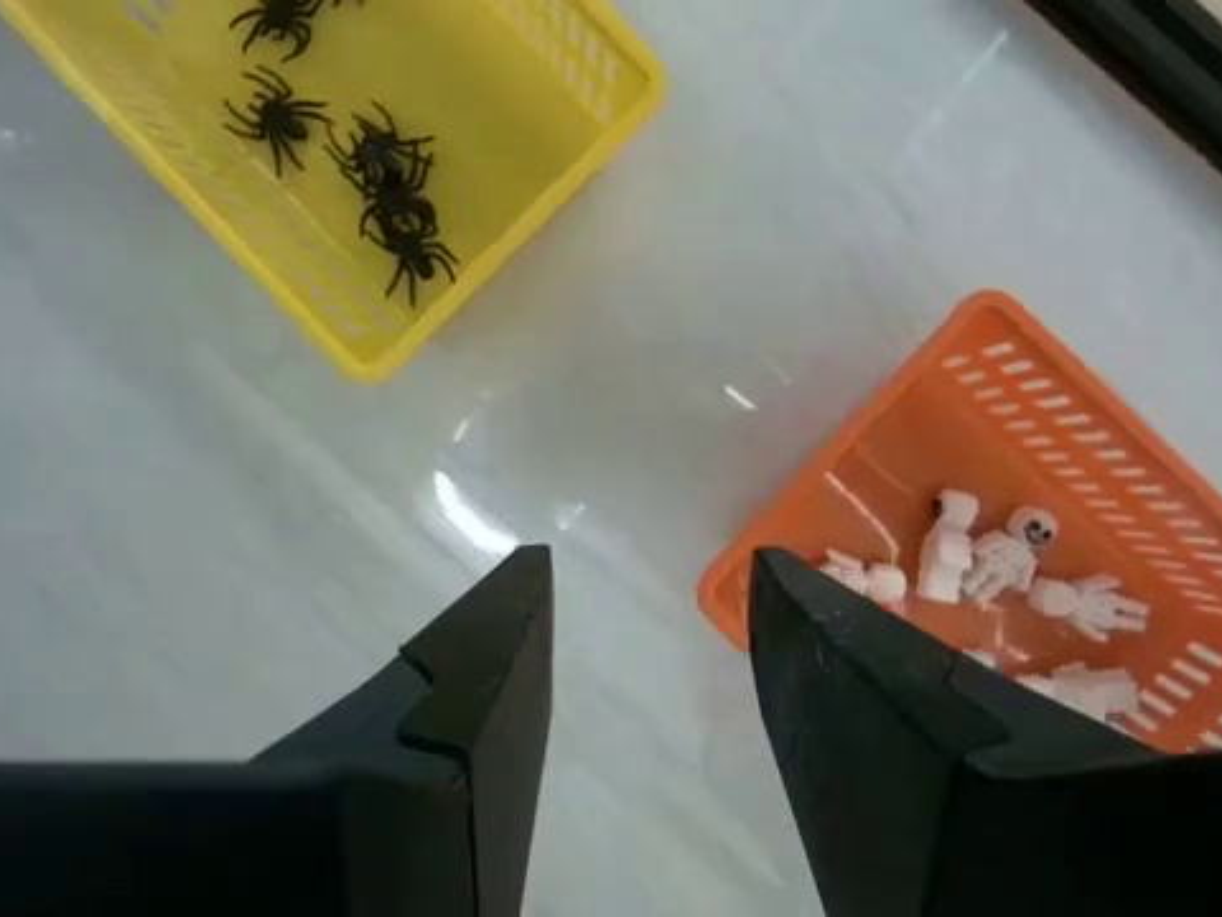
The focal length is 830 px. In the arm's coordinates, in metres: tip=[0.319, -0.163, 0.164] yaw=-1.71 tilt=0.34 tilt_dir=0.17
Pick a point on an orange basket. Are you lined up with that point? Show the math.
Orange basket: pixel (1207, 546)
Spot straight below the gripper: (673, 494)
Offset right in the image ≈ 0.147 m
Offset up in the image ≈ -0.010 m
Image right, in the arm's axes = (cos(yaw), sin(yaw)) = (cos(-1.71), sin(-1.71)) = (-0.139, -0.990)
Image up, in the arm's axes = (-sin(yaw), cos(yaw)) = (0.990, -0.139)
Move = offset right × image right + offset up × image up = 0.147 × (-0.139, -0.990) + (-0.010) × (0.990, -0.139) = (-0.030, -0.144) m
Goal = tip + move = (0.319, -0.163) + (-0.030, -0.144) = (0.289, -0.307) m
Distance to move = √((-0.030)² + (-0.144)²) = 0.147 m
Lined up (within 0.02 m)? 0.147 ≥ 0.02, so no
